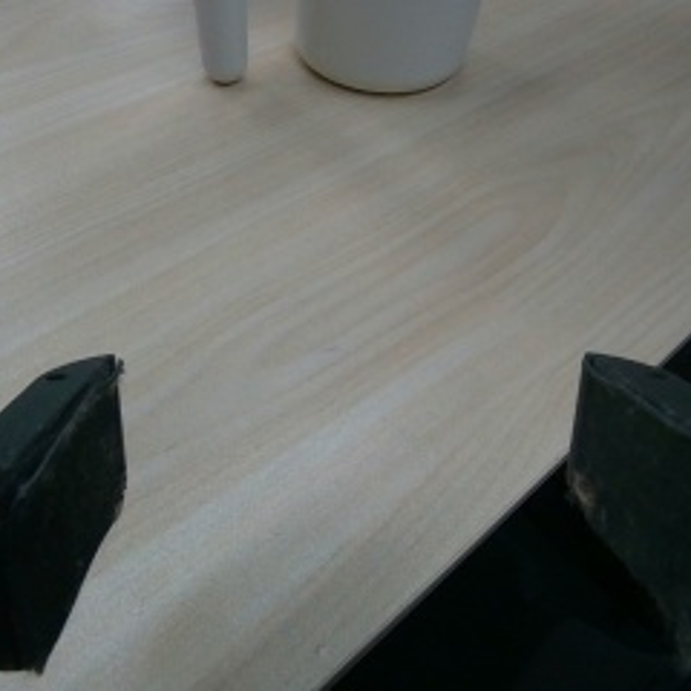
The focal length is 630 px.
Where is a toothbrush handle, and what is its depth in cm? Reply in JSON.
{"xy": [226, 59], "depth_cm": 23.1}
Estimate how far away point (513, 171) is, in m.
0.215
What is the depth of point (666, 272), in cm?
18.9
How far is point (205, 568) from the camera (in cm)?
13.0
